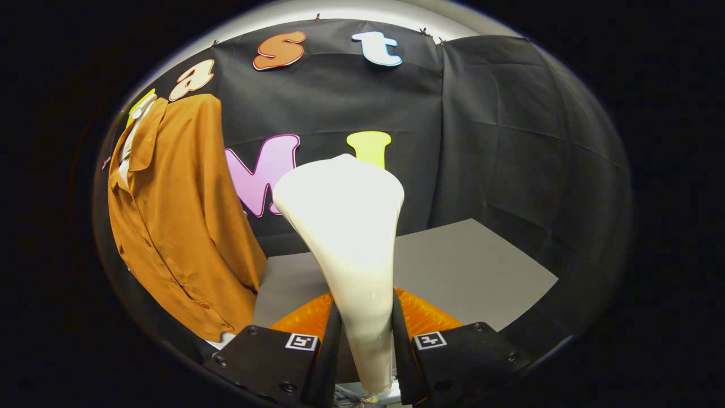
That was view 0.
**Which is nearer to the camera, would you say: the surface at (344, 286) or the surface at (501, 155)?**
the surface at (344, 286)

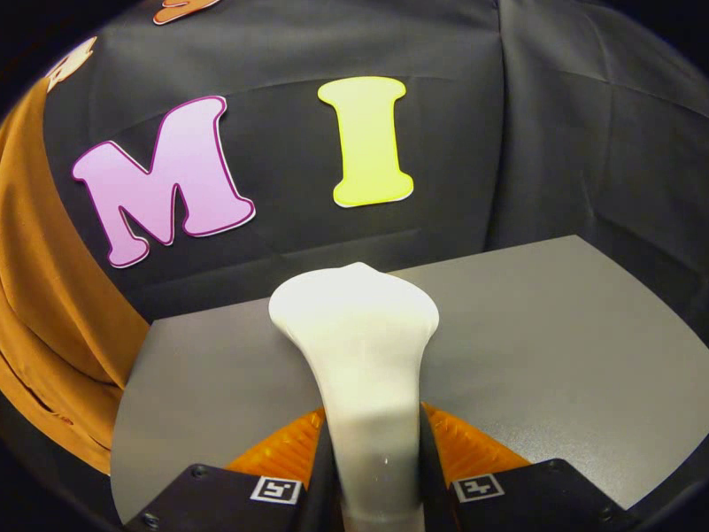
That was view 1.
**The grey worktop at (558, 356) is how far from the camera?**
15.7 cm

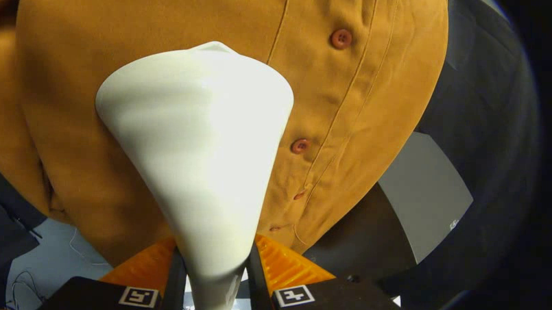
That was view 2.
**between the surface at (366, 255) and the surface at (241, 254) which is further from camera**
the surface at (366, 255)

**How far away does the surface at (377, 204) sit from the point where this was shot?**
30.8 cm

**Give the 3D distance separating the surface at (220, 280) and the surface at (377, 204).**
27.2 cm

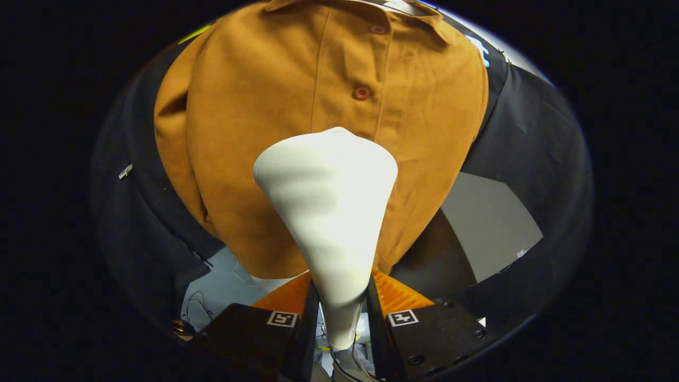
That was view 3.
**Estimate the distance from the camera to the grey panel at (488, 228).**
26.4 cm

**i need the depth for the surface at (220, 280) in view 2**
10.7 cm

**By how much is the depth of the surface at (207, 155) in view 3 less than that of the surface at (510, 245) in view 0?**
19.1 cm

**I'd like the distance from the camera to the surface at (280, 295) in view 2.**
7.1 cm

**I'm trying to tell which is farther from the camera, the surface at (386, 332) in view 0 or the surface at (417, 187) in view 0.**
the surface at (417, 187) in view 0

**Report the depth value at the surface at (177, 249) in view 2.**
10.9 cm

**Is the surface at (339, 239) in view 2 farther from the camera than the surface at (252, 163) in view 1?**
no

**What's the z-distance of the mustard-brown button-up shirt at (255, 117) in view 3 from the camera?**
12.3 cm

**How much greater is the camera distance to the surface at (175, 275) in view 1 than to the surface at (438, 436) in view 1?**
44.6 cm

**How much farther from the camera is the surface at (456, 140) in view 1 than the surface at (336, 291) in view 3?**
51.2 cm

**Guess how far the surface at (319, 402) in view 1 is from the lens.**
16.4 cm

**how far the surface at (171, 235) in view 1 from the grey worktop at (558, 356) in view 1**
63.1 cm

